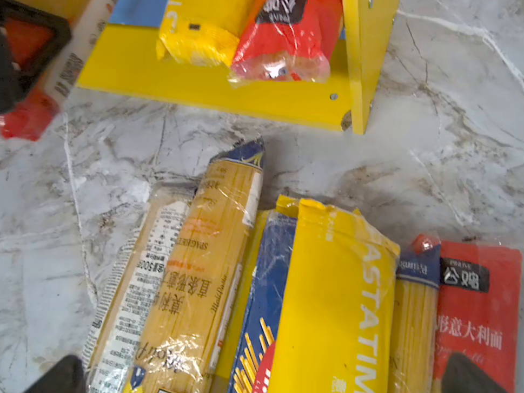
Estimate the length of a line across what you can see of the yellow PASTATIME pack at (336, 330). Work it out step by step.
Actual span ≈ 7.7 cm
Opposite edges: (280, 321), (389, 339)
Span in pixels = √((389 − 280)² + (339 − 321)²) = 110 px
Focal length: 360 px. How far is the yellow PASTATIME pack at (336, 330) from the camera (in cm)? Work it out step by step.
Distance from the camera = focal length × actual span ÷ span in pixels = 360 × 7.7 ÷ 110 = 25.2 cm
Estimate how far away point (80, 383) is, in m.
0.093
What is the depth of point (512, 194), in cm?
33.9
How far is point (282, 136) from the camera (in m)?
0.436
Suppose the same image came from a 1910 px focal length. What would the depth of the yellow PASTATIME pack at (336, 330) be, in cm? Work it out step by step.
Distance from the camera = focal length × actual span ÷ span in pixels = 1910 × 7.7 ÷ 110 = 133.7 cm
